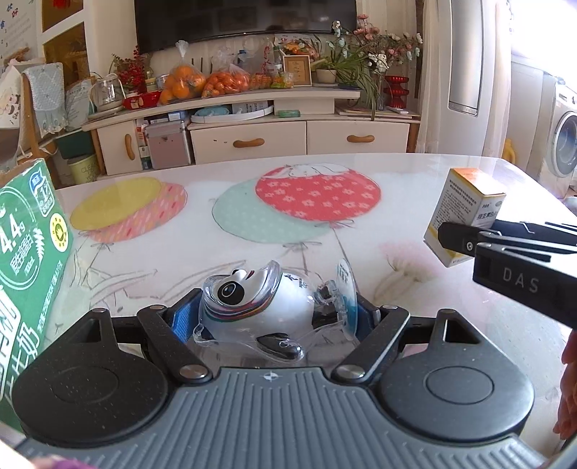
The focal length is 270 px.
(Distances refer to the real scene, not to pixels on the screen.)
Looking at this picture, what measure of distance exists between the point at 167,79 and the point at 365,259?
1239mm

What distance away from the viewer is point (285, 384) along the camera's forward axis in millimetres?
56

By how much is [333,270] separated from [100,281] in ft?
0.558

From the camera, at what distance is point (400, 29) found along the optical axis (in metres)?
1.080

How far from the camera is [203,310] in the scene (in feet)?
0.379

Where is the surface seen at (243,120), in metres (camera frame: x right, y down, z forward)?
(-0.147, -0.502, 1.134)

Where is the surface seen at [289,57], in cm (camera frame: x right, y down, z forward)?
(6.1, -84.4, 110.4)

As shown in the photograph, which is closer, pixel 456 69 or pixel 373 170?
pixel 373 170

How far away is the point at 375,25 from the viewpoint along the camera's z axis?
108.0cm

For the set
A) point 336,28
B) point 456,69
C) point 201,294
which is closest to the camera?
point 201,294

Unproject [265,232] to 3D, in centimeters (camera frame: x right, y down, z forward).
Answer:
(-0.9, 0.0, 21.1)

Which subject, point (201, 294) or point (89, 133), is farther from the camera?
point (89, 133)

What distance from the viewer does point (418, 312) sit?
0.137m

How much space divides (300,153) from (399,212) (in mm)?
1053

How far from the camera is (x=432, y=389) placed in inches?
1.86

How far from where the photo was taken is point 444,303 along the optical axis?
14.0cm

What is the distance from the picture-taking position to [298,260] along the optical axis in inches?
7.14

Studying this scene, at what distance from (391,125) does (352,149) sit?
23.6 centimetres

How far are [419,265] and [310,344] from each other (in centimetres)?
10.3

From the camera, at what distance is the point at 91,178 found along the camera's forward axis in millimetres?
1187

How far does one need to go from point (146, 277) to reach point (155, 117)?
3.827ft

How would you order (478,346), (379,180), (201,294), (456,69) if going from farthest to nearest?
1. (456,69)
2. (379,180)
3. (201,294)
4. (478,346)

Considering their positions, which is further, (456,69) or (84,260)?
(456,69)
